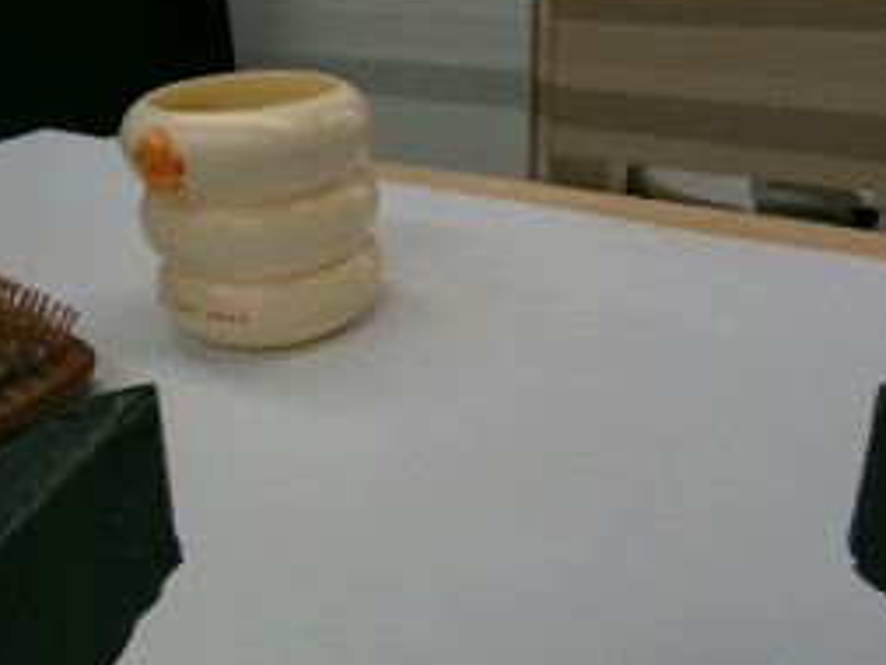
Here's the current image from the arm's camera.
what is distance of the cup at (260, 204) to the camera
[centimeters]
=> 29.7 cm
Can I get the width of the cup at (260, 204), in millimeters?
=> 97 mm
